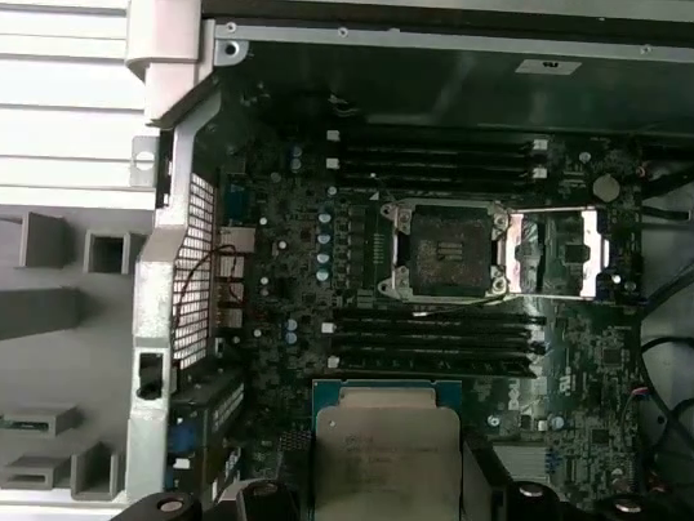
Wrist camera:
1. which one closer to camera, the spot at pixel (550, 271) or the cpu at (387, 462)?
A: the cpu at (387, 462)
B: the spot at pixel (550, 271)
A
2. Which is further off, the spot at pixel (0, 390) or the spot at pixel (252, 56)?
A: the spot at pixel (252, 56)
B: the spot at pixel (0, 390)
B
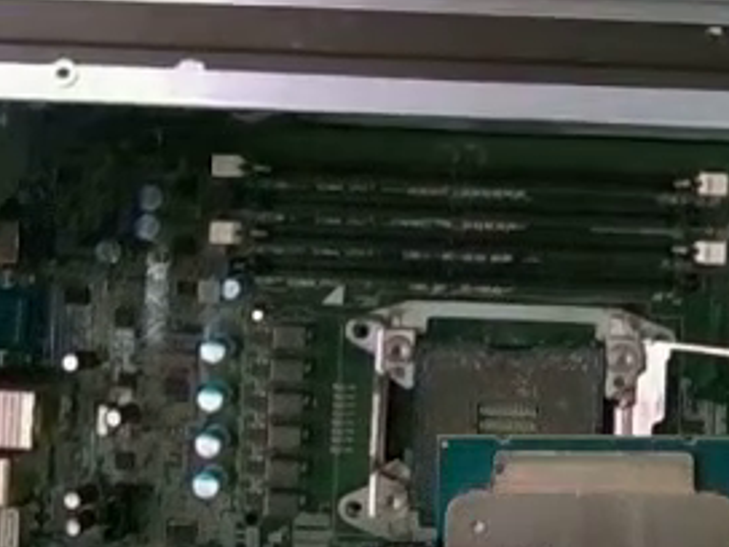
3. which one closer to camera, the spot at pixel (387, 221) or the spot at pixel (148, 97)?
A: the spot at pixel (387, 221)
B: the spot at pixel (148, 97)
B
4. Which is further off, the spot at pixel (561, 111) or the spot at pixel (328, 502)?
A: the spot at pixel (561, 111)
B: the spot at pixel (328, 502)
B
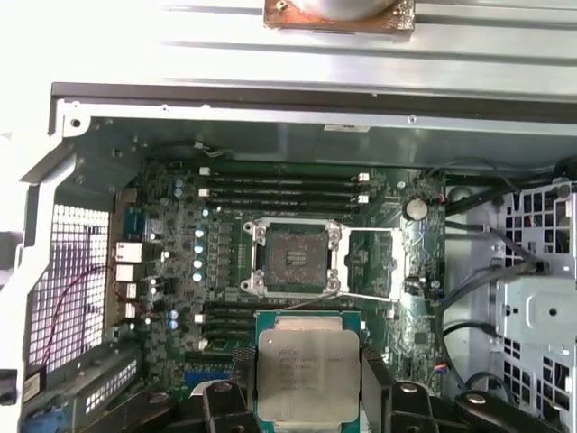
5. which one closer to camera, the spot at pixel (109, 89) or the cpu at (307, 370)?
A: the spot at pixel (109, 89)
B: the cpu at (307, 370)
B
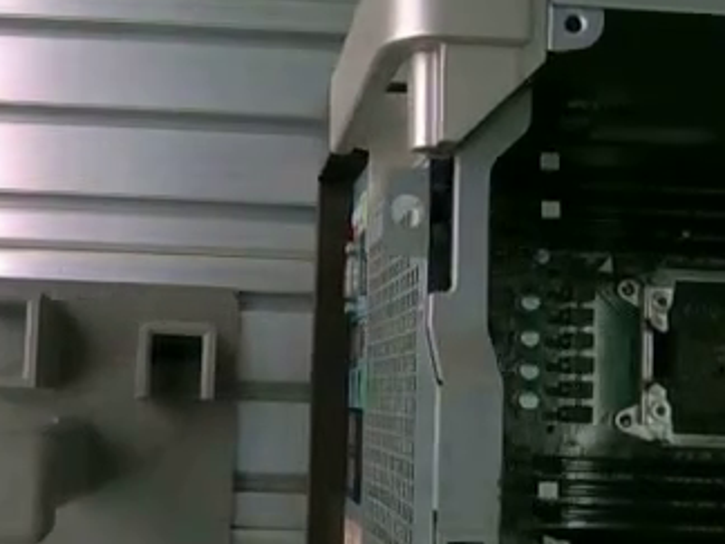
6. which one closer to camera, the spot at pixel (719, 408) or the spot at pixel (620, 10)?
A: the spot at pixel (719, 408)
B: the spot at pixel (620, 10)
B
